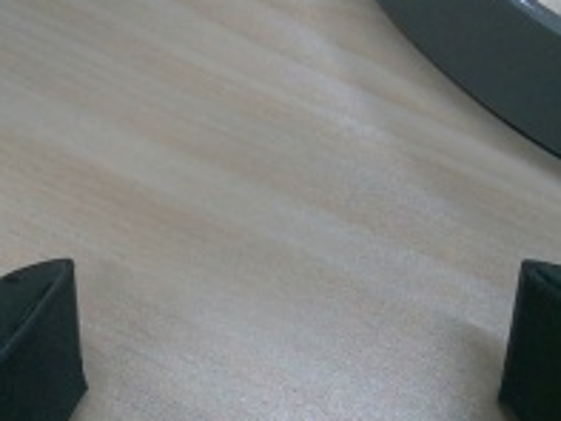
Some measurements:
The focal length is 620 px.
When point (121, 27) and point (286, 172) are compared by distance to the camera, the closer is point (286, 172).
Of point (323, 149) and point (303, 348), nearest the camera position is point (303, 348).
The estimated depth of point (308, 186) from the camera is 128 mm.
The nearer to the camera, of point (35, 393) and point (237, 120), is point (35, 393).
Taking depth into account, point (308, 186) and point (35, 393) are 72 mm apart.
